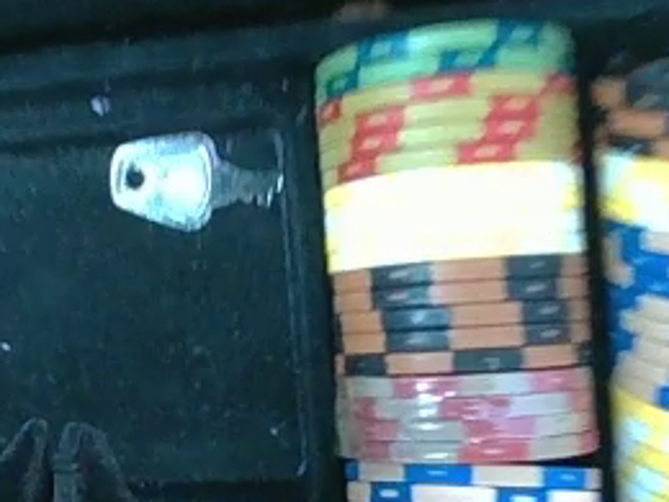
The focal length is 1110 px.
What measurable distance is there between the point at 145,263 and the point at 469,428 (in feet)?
0.236

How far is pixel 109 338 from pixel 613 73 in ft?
0.324

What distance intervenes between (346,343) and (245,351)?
34 millimetres

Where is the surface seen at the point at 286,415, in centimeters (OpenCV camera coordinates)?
(-0.9, 3.1, 21.0)

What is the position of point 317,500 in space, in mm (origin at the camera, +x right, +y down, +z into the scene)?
(-3, 43, 192)

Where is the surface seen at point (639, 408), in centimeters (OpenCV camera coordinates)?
(4.5, 2.4, 18.1)

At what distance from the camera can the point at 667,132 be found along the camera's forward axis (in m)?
0.175

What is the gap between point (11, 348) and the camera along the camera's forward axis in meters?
0.209

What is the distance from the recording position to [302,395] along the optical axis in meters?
0.208

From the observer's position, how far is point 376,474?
0.584 feet

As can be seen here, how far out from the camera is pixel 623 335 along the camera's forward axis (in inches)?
7.20

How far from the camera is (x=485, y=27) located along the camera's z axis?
0.169 metres

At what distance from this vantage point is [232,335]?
20.9 cm

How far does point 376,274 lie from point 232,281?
43mm

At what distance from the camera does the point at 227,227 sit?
0.683 ft

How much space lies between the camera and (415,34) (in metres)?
0.169
